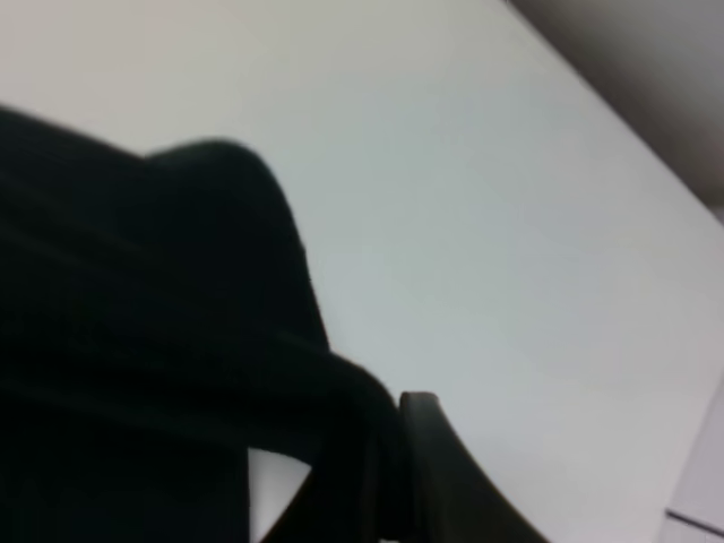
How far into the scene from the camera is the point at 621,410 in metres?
0.384

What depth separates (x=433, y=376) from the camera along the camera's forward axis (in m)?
0.307

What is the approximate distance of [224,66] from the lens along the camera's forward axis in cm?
25.3

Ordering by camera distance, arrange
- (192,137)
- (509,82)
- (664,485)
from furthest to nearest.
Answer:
(664,485) → (509,82) → (192,137)

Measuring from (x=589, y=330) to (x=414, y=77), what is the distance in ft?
0.535

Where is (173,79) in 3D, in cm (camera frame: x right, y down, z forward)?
(-6.7, -6.8, 24.4)

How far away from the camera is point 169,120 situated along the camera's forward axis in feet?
0.799

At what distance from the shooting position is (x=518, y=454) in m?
0.338

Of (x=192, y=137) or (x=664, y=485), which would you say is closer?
(x=192, y=137)

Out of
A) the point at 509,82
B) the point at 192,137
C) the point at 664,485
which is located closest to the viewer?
the point at 192,137

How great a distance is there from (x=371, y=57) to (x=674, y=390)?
0.273m

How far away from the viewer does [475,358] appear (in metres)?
0.320

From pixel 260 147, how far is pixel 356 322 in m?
0.081

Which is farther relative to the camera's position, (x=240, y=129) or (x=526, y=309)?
(x=526, y=309)

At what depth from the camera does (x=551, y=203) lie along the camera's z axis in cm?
34.3

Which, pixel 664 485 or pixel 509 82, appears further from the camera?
pixel 664 485

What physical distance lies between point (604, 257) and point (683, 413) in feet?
0.415

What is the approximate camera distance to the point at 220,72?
252 mm

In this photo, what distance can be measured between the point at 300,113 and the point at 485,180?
9.8 cm

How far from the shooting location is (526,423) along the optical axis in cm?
34.0

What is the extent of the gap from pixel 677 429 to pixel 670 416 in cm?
1.1

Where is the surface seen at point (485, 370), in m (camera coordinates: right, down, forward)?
(0.057, 0.046, 0.323)

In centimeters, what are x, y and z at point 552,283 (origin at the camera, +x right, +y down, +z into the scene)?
(9.4, 0.6, 34.5)
